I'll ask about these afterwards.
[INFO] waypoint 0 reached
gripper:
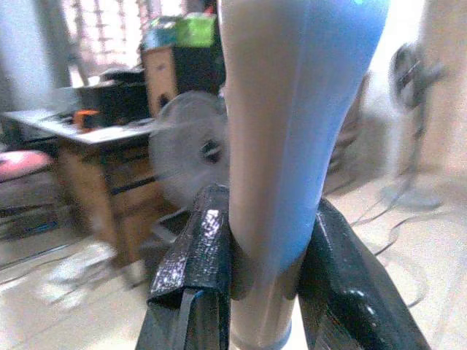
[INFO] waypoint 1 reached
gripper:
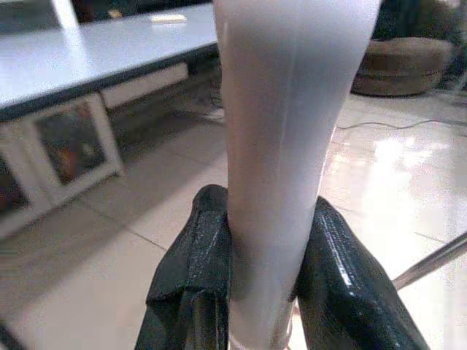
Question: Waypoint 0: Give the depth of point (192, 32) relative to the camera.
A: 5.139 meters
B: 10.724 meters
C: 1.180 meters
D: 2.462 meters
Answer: C

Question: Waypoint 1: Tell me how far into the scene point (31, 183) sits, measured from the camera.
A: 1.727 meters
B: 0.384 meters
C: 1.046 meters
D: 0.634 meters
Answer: C

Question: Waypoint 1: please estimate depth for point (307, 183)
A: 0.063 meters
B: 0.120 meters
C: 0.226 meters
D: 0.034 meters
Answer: A

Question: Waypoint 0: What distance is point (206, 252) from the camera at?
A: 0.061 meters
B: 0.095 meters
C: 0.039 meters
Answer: A

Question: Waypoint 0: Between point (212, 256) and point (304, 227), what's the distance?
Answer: 0.020 meters

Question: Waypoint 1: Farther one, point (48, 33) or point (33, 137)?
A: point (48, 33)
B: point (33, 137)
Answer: B

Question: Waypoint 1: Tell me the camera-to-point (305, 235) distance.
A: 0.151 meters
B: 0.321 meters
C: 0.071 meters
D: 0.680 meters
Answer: C

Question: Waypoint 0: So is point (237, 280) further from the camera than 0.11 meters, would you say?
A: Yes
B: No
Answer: B

